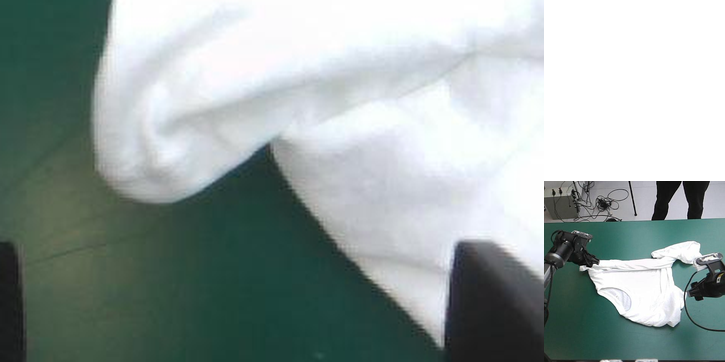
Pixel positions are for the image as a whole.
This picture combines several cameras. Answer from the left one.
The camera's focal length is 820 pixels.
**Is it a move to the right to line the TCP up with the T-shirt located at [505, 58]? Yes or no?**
Yes

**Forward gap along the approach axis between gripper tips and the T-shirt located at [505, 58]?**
7.1 centimetres

